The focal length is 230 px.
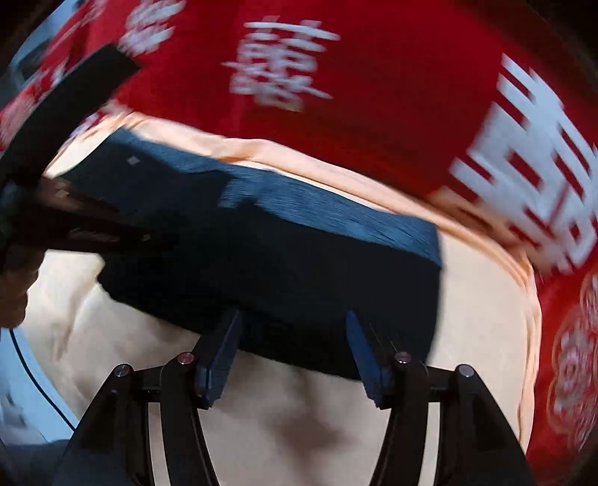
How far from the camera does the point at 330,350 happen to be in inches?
6.62

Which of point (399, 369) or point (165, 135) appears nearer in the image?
point (399, 369)

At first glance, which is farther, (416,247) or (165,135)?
(165,135)

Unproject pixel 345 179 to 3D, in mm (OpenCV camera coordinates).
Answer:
(66, -97, 289)

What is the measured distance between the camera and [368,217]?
0.240 m

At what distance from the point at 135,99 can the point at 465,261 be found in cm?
70.3

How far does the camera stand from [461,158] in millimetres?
227

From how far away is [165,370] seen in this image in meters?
0.064

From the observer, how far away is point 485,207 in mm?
251

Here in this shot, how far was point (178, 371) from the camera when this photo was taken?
0.065 m

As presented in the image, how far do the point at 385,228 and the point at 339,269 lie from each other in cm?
7.7

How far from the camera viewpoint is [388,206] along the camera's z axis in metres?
0.277

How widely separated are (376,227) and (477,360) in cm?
19.7

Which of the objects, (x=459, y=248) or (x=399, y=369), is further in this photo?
(x=459, y=248)

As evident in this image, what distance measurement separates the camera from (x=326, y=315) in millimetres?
179

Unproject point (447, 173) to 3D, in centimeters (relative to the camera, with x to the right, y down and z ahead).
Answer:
(20.9, -10.9, 25.2)

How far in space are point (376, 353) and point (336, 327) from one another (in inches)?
3.82

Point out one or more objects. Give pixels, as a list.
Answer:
- white round ornament (576, 359)
